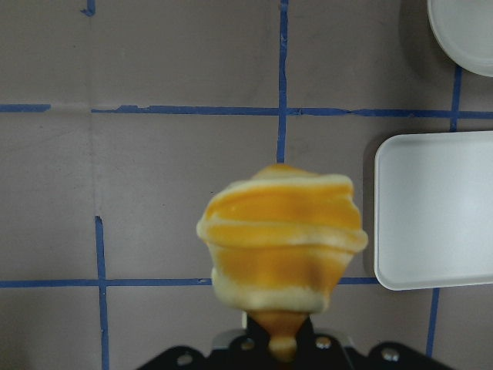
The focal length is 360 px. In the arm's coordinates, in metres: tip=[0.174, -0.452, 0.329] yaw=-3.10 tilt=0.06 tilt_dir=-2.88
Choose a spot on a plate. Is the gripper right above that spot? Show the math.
Plate: at (434, 177)
Spot straight below the gripper: (274, 315)
Offset right in the picture ≈ 0.263 m
Offset up in the picture ≈ 0.034 m
Picture right, in the arm's axes = (cos(yaw), sin(yaw)) = (cos(-3.10), sin(-3.10)) = (-0.999, -0.042)
Picture up, in the arm's axes = (-sin(yaw), cos(yaw)) = (0.042, -0.999)
Move = offset right × picture right + offset up × picture up = 0.263 × (-0.999, -0.042) + 0.034 × (0.042, -0.999) = (-0.261, -0.045) m
Target = tip + move = (0.174, -0.452) + (-0.261, -0.045) = (-0.087, -0.497) m
Distance to move = √((-0.261)² + (-0.045)²) = 0.265 m
Lined up (within 0.02 m)? 0.265 ≥ 0.02, so no
